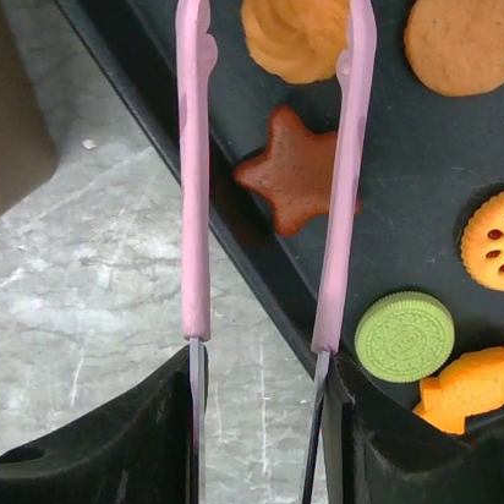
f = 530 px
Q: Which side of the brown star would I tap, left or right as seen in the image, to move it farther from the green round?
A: right
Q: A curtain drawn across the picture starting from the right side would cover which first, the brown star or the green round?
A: the green round
